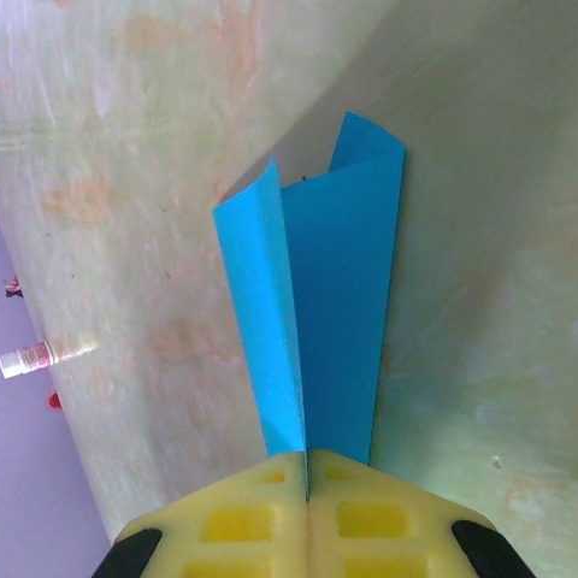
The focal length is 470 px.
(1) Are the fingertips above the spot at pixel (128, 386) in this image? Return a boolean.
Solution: false
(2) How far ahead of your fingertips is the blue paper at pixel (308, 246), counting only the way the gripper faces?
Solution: 3.3 centimeters
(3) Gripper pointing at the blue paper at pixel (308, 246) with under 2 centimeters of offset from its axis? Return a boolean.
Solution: false
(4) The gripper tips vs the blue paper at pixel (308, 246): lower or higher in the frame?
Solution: lower
